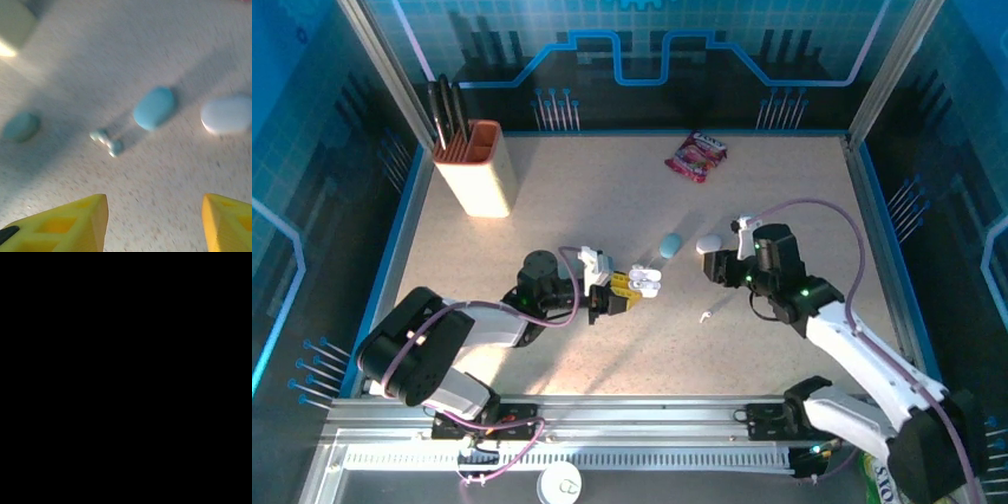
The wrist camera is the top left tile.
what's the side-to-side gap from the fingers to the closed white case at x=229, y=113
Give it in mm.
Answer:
82 mm right, more or less.
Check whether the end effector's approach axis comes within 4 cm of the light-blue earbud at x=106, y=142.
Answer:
no
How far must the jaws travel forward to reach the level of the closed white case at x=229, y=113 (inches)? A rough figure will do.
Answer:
It's 5 in.
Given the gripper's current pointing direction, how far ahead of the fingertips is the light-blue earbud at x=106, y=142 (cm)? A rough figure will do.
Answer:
18 cm in the pointing direction.
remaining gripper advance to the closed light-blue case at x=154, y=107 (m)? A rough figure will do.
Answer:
0.17 m from the fingertips.
